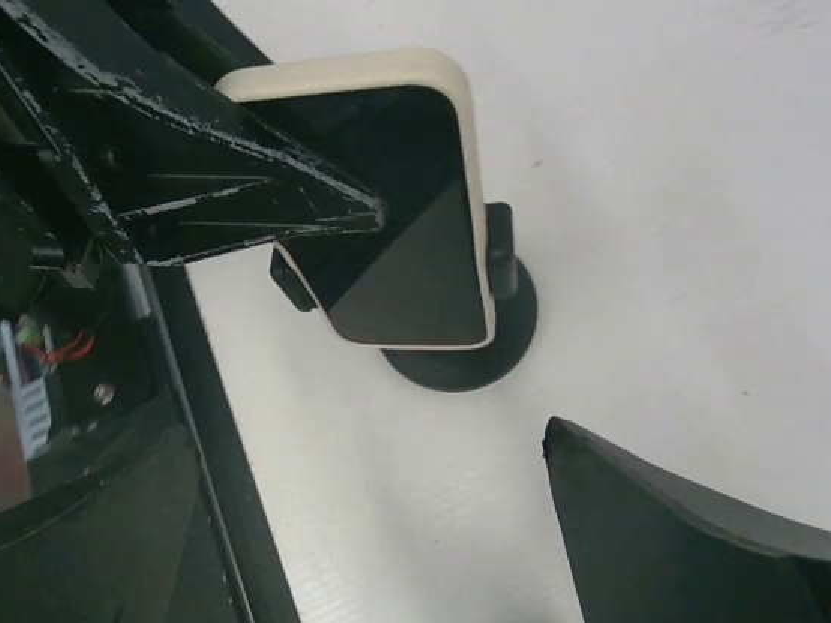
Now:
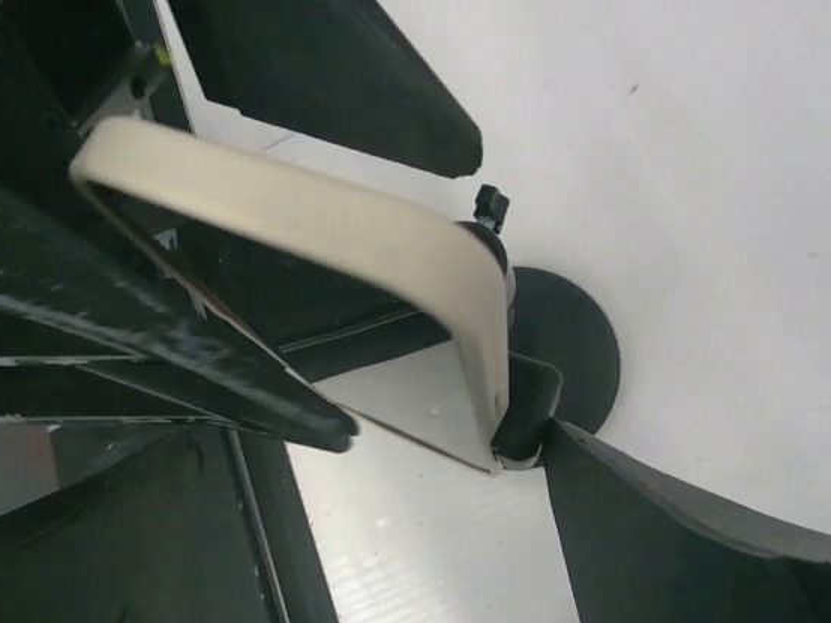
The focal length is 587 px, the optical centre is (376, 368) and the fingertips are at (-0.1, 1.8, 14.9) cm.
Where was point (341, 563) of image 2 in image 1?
[300, 567]
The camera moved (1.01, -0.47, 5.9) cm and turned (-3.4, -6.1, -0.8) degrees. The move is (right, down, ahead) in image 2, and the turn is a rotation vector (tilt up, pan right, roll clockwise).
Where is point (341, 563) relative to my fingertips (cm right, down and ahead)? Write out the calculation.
Same point in image 1: (300, 567)
Lens distortion: small
Without the rotation = (300, 567) rotated by (3.4, 6.1, 0.8) degrees = (361, 527)
Shift in y = 527 − 563 = -36 px
Pixels from centre = 527 − 368 = 159 px
Depth = (focal length × move down − pixels from centre × move ahead) / shift = (587 × (-0.47) − 159 × 5.9) / (-36) = (-275.89 − 938.1) / (-36) = -1213.99 / (-36) = 33.7 cm
Right of the camera = (x − centre x) × depth / focal length = (341 − 376) × 33.7 / 587 = -2.0 cm
Down from the camera = (y − centre y) × depth / focal length = (563 − 368) × 33.7 / 587 = 11.2 cm
From the fingertips = (right, down, depth) − fingertips = (-2.0, 11.2, 33.7) − (-0.1, 1.8, 14.9) = (-1.9, 9.4, 18.8) cm
Would closing now pinch that exact spot? no
